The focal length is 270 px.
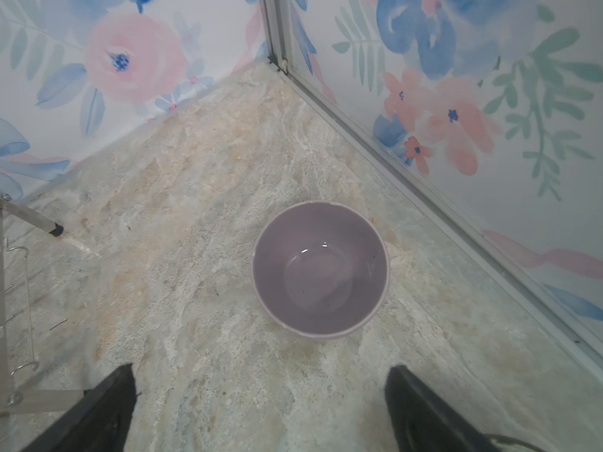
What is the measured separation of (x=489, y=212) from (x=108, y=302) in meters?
0.446

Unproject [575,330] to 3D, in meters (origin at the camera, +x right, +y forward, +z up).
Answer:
(0.230, 0.268, -0.083)

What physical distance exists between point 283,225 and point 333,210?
0.048m

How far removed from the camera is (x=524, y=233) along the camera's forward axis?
0.305m

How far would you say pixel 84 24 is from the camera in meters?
0.315

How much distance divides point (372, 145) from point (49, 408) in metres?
0.471

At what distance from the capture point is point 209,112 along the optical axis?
41.8 cm

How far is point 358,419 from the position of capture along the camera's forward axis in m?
0.234

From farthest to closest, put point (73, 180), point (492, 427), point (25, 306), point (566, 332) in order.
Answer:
point (73, 180) → point (25, 306) → point (566, 332) → point (492, 427)

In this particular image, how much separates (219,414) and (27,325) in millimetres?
273

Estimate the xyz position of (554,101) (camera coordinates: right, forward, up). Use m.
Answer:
(0.181, 0.226, 0.085)

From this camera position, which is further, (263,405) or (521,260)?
(521,260)

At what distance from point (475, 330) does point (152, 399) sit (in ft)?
1.007

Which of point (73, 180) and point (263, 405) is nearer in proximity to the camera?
point (263, 405)

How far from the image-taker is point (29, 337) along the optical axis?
27.6cm

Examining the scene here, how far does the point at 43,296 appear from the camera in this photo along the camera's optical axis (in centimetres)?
29.8

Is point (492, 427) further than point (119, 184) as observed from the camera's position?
No

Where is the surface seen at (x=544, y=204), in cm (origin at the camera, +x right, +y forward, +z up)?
(21.1, 27.3, 1.8)

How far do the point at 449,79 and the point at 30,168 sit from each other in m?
0.599

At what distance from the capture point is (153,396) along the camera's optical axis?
0.245 metres

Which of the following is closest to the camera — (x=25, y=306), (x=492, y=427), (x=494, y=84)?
(x=492, y=427)

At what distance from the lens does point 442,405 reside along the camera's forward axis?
2.99 inches

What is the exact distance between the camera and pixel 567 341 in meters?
0.256
